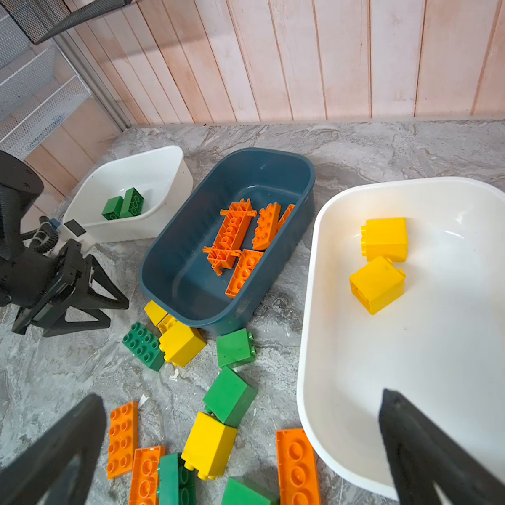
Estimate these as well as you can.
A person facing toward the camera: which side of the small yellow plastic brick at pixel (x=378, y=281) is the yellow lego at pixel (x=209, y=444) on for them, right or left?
right

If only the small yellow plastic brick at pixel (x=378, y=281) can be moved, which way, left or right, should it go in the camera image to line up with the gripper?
left

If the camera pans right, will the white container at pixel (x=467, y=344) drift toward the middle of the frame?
yes

